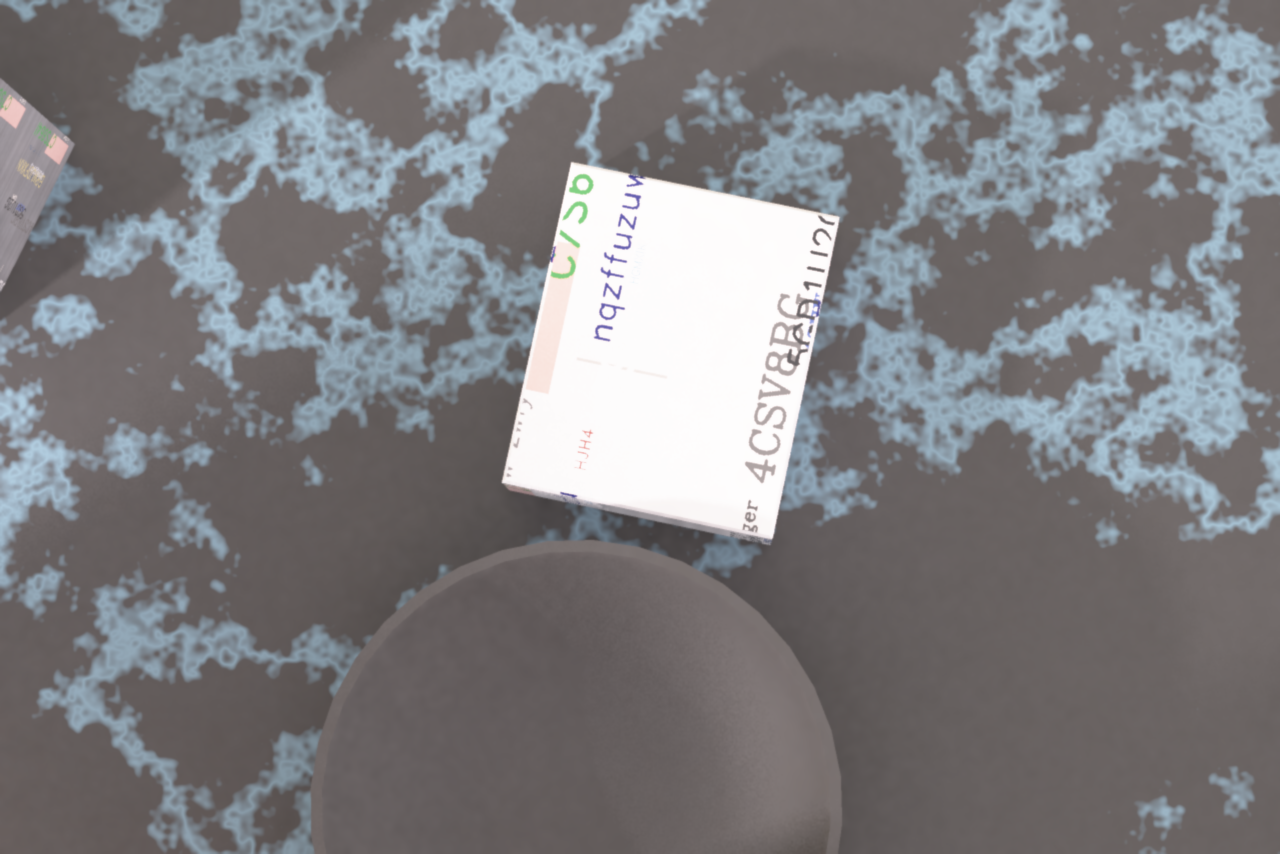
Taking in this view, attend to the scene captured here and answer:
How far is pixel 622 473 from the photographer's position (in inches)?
31.42

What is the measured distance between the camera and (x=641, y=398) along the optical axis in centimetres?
80.0

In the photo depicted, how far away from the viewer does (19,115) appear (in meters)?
0.781

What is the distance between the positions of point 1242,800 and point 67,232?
1.171ft

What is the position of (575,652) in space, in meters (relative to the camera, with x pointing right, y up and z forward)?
(-0.017, -0.061, 0.816)

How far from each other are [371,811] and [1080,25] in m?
0.289

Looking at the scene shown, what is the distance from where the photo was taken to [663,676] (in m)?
0.814

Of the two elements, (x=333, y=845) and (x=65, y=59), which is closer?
(x=333, y=845)

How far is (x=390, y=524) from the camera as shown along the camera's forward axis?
0.826m

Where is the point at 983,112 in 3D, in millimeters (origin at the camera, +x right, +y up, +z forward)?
(95, 87, 832)

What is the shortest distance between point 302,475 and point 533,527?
6.5 centimetres

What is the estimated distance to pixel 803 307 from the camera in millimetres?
801

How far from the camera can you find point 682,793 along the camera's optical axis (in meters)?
0.812

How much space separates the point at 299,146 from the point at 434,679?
153 mm

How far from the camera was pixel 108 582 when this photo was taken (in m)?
0.827
